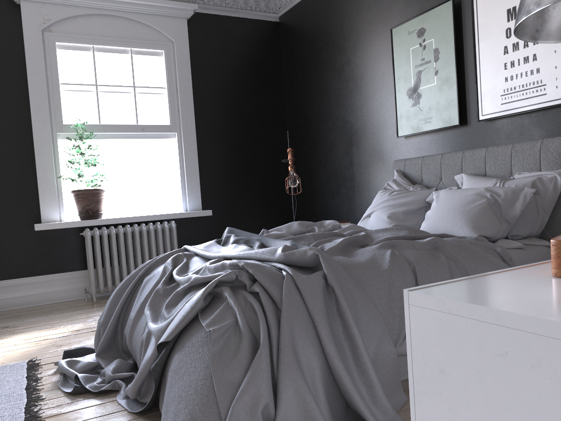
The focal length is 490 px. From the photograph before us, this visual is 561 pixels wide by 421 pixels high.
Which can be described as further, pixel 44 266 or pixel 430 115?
pixel 44 266

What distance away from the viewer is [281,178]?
6873 millimetres

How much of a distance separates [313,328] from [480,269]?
3.90 feet

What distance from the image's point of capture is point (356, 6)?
17.4 ft

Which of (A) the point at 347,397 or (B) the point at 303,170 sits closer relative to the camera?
(A) the point at 347,397

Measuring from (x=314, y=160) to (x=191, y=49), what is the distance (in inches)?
83.9

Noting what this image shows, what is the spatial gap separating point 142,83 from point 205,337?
15.0 feet

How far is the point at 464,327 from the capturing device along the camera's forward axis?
2.03ft

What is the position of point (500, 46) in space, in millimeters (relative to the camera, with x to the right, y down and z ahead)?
(1699, -1342, 3752)

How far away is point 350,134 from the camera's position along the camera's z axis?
5.61 metres

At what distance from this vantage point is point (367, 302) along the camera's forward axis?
2321 mm

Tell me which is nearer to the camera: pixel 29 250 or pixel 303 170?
pixel 29 250

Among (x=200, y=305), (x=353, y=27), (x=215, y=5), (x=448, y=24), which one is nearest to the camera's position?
(x=200, y=305)

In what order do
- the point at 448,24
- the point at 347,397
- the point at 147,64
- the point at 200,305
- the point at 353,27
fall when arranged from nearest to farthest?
the point at 347,397
the point at 200,305
the point at 448,24
the point at 353,27
the point at 147,64

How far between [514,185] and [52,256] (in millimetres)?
4764

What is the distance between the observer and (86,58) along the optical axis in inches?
219

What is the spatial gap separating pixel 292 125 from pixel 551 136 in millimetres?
3779

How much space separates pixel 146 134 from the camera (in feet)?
19.4

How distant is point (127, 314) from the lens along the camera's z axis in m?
3.19

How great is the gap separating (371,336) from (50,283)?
174 inches

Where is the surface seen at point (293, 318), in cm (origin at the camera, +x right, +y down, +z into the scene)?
(5, 42, 207)

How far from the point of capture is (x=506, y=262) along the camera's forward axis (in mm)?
2925

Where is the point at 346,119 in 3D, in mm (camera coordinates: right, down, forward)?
(767, -1167, 5646)
